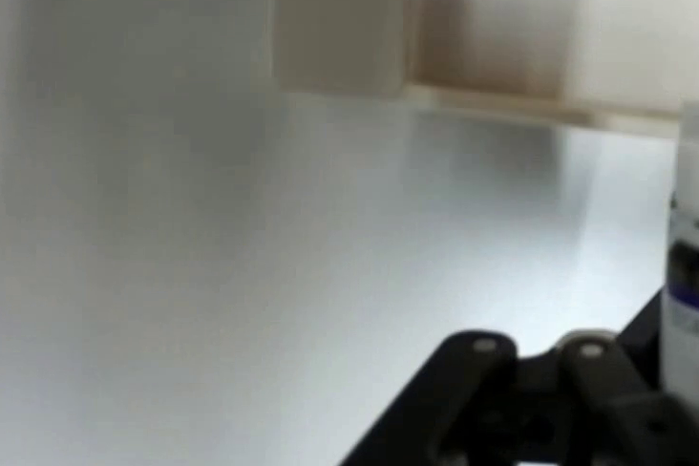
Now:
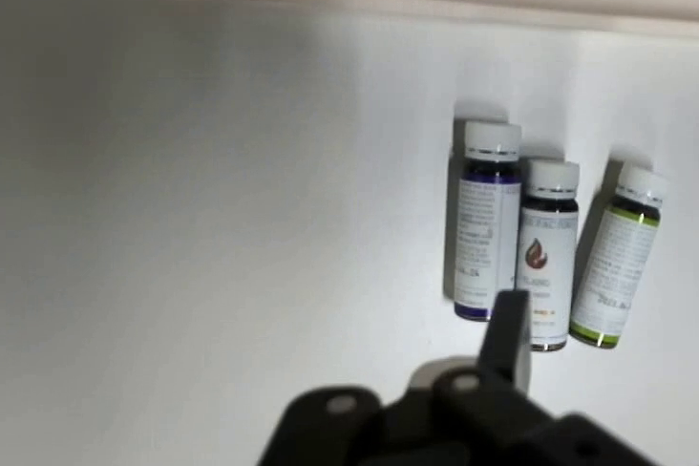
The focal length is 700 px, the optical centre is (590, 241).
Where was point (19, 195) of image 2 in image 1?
[112, 287]
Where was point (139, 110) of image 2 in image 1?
[243, 206]
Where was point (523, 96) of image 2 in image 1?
[646, 212]
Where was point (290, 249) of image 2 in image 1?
[380, 360]
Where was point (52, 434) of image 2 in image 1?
out of view
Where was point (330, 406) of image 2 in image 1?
on the gripper
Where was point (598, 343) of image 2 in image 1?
out of view
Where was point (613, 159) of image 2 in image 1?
out of view
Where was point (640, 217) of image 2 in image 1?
out of view
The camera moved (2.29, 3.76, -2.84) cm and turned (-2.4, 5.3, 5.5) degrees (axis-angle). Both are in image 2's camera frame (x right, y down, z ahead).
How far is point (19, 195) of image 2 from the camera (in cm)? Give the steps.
Match in image 1: (112, 287)
Lens distortion: small
With the camera's turn undone = (112, 287) rotated by (2.4, -5.3, -5.5) degrees = (18, 312)
Shift in y = 312 - 195 = 117 px
Pixels from centre = 312 - 241 = 71 px
Depth = (focal length * move down - pixels from centre * move ahead) / shift = (700 * 3.76 - 71 * (-2.84)) / 117 = (2632 - (-201.64)) / 117 = 2833.64 / 117 = 24.2 cm
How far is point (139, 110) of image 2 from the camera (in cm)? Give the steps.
Match in image 1: (243, 206)
Lens distortion: small
With the camera's turn undone = (243, 206) rotated by (2.4, -5.3, -5.5) degrees = (154, 212)
Shift in y = 212 - 110 = 102 px
Pixels from centre = 212 - 241 = -29 px
Depth = (focal length * move down - pixels from centre * move ahead) / shift = (700 * 3.76 - (-29) * (-2.84)) / 102 = (2632 - 82.36) / 102 = 2549.64 / 102 = 25.0 cm
